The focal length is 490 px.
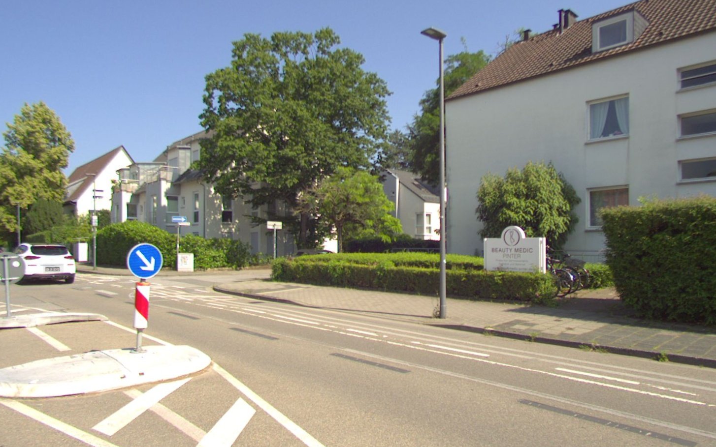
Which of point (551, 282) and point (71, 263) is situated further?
point (71, 263)

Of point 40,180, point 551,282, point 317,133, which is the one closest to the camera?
point 551,282

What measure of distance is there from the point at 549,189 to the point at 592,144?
2481 millimetres

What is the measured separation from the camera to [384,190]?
20855mm

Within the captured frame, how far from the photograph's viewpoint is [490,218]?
16.9 meters

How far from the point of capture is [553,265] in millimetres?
12234

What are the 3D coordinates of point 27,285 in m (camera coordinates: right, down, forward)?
(-11.04, 2.03, 16.37)

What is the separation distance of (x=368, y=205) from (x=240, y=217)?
58.6 ft

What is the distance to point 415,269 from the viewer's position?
14.5 m

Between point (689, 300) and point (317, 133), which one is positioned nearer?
point (689, 300)

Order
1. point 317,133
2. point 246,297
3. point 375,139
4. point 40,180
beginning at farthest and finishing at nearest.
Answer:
point 40,180
point 375,139
point 317,133
point 246,297

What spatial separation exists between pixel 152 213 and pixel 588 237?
3278 centimetres

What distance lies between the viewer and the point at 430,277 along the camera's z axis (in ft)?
46.3

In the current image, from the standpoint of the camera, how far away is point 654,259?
9.36 meters

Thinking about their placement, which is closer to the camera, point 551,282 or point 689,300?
point 689,300

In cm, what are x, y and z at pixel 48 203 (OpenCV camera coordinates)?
(-3711, -228, 5919)

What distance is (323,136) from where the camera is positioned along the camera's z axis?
90.9 feet

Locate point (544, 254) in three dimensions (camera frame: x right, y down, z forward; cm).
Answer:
(450, 74, 1183)

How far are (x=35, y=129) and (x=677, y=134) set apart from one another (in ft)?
233

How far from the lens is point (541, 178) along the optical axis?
15.7 metres

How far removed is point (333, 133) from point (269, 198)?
7491 millimetres

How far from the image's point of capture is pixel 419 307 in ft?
37.8

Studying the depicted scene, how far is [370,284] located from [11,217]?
59.9 m
